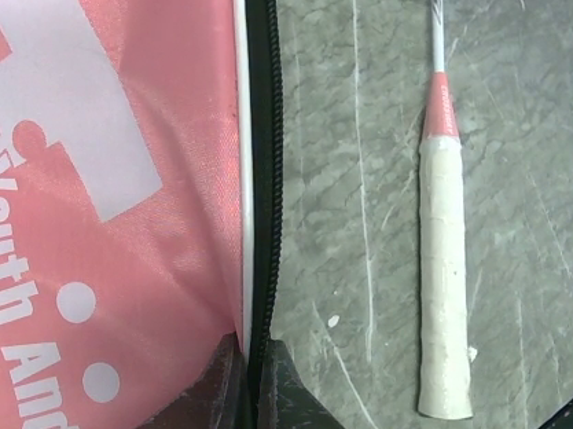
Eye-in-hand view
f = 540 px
<question>Checking: how far is the pink cover at (x=43, y=179) from my camera right now, in m? Just the number.</question>
<answer>0.169</answer>
<question>Any idea how wide the white racket handle at (x=443, y=399) is, in m? Just the number.</question>
<answer>0.025</answer>
<question>Actual length of the white racket handle at (x=443, y=399), please. Give it in m. Just the number.</question>
<answer>0.162</answer>
<question>Let me know the depth of the white racket handle at (x=443, y=399). Give it in m. Just the number.</question>
<answer>0.304</answer>
